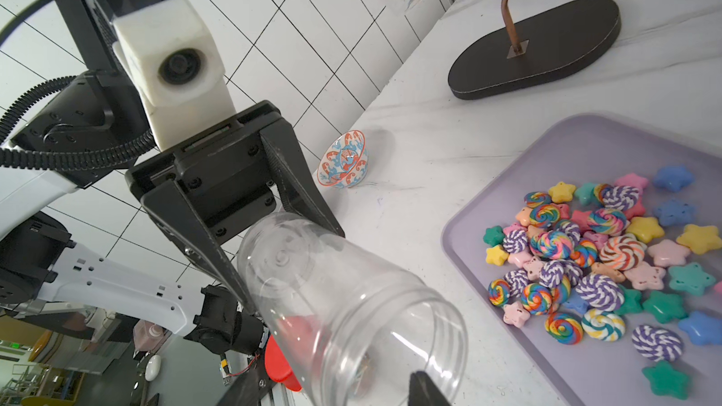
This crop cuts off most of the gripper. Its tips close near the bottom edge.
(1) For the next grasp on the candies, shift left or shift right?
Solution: right
